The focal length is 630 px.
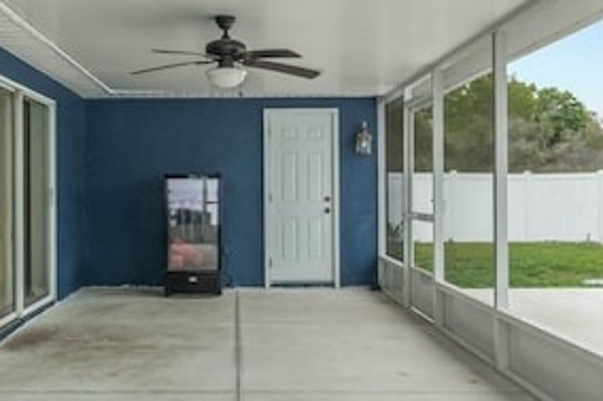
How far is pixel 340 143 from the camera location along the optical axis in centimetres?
803

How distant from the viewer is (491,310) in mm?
4729

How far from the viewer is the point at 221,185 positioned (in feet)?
24.9

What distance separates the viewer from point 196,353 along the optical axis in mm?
4726

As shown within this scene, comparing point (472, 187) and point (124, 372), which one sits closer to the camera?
point (124, 372)

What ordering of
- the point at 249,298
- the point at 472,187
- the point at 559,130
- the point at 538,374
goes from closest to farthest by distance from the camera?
the point at 538,374, the point at 249,298, the point at 472,187, the point at 559,130

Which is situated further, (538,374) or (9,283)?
(9,283)

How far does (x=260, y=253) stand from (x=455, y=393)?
13.9 ft

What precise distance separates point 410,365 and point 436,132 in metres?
2.34

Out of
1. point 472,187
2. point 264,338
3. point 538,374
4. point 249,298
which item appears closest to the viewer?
point 538,374

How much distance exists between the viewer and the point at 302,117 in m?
7.95

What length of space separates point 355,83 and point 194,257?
2.71 metres

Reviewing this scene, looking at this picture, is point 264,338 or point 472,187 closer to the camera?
point 264,338

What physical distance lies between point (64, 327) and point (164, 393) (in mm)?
2192

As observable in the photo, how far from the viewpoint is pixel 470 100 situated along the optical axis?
10539mm

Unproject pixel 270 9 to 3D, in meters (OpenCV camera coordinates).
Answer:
(-0.22, -1.28, 4.23)

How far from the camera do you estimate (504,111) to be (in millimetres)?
4741

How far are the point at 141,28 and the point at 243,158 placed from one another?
3.44m

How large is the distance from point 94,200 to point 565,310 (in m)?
5.55

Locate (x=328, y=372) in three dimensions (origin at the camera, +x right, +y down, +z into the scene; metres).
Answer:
(0.16, 1.16, 4.34)

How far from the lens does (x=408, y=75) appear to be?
21.9 ft

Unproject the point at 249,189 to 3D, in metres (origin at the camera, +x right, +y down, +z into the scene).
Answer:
(-0.68, -0.14, 7.92)

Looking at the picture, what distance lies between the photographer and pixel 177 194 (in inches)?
288
